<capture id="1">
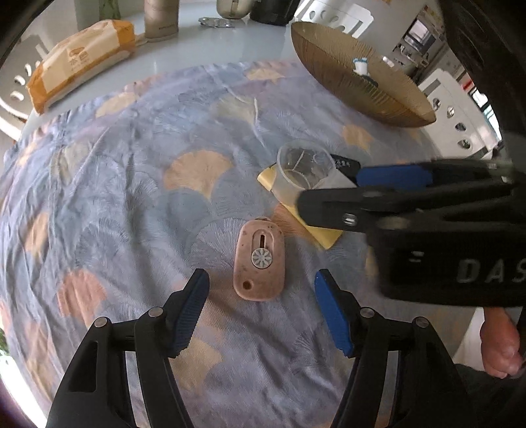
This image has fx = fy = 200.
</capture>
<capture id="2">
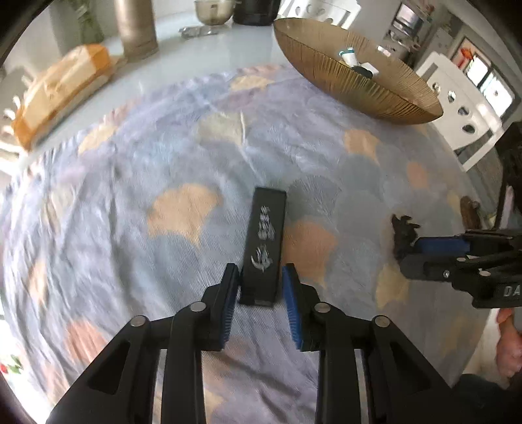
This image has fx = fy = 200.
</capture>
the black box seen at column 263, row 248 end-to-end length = 3.2 inches
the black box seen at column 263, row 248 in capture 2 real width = 0.9 inches
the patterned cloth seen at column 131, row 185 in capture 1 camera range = 5.3 inches
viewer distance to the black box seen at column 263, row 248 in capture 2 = 4.8 inches
